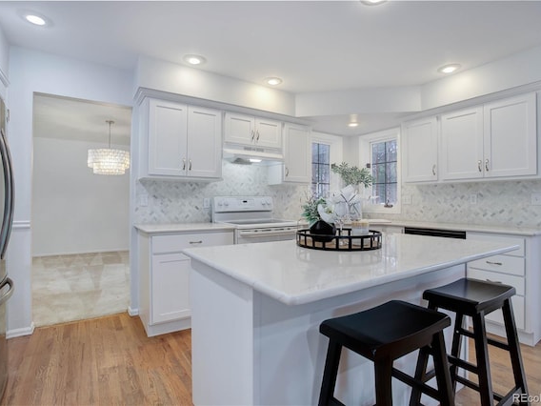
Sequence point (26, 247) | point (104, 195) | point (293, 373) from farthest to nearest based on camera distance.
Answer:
point (104, 195) → point (26, 247) → point (293, 373)

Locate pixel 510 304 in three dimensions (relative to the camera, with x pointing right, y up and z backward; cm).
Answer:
(123, -52, -159)

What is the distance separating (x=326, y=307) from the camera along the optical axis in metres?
1.29

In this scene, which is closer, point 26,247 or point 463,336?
point 463,336

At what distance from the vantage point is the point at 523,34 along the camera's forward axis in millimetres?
2423

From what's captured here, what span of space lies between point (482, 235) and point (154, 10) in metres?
3.17

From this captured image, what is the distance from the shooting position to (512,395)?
1508 mm

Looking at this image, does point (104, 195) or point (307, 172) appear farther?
point (104, 195)

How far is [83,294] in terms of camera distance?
3713 millimetres

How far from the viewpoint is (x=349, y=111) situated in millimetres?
3573

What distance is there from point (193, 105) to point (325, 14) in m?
1.54

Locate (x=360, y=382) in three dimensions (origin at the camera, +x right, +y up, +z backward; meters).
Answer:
(0.42, -0.84, -1.45)

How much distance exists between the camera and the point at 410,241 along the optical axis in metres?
1.94

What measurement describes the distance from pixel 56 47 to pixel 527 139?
417cm

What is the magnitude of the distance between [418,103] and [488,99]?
66 centimetres

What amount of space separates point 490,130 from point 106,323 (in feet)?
13.4

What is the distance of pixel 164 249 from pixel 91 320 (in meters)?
1.12

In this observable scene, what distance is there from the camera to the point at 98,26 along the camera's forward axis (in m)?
2.33

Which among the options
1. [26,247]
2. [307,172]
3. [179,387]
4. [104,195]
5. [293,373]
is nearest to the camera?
[293,373]

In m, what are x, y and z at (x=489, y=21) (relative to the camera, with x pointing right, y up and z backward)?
(1.58, 1.31, -2.24)

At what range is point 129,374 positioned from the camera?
2073 mm

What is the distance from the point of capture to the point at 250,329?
1.11 m

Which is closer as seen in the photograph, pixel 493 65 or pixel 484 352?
pixel 484 352
